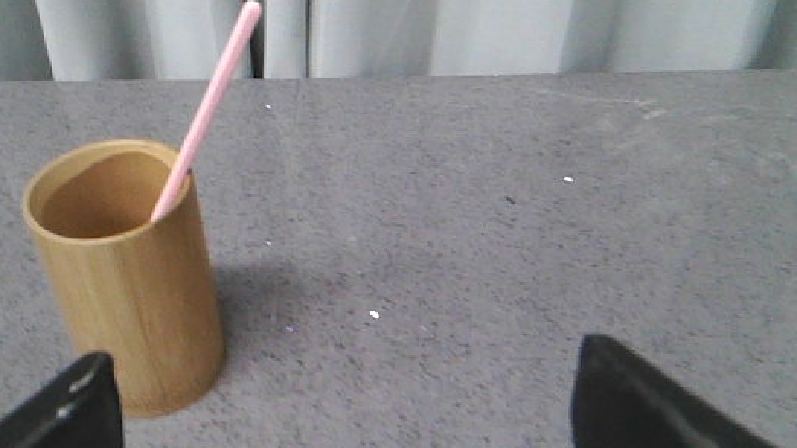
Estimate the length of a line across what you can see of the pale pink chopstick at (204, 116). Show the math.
True size: about 11.0 cm
Edge pixels: (160, 218), (255, 1)
Size in the image = sqrt((255 - 160)^2 + (218 - 1)^2) = 237 px
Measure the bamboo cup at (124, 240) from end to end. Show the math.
True size: about 14.8 cm
Edge pixels: (88, 146), (188, 403)
Size in the image = sqrt((188 - 88)^2 + (403 - 146)^2) = 276 px
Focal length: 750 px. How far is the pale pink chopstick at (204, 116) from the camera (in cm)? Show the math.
Depth = focal length * true size / size in the image = 750 * 11.0 / 237 = 34.8 cm
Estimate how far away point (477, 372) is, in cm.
43.0
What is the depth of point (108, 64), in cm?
72.2
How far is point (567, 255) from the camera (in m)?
0.51
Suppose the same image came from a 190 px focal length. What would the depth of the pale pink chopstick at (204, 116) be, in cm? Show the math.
Depth = focal length * true size / size in the image = 190 * 11.0 / 237 = 8.8 cm
